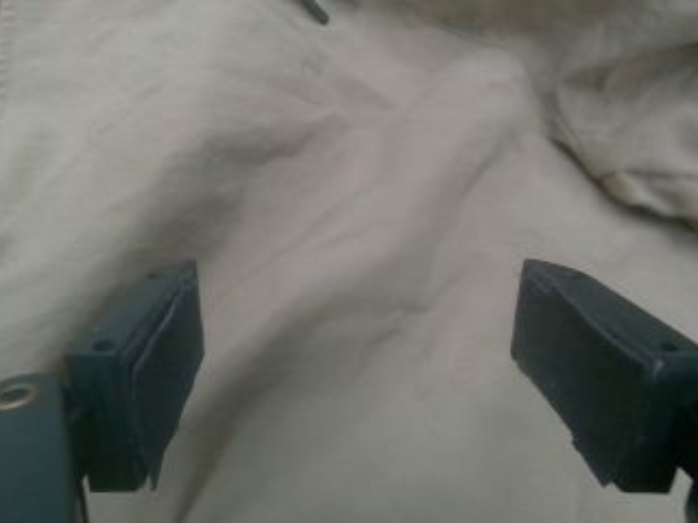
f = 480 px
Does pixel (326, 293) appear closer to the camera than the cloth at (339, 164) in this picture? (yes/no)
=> yes
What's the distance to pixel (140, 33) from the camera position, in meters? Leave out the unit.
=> 0.194
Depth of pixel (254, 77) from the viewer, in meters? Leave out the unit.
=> 0.174
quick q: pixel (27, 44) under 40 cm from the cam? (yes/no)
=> yes
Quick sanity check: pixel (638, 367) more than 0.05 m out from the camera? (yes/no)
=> yes
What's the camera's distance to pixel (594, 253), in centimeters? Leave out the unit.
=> 21.3
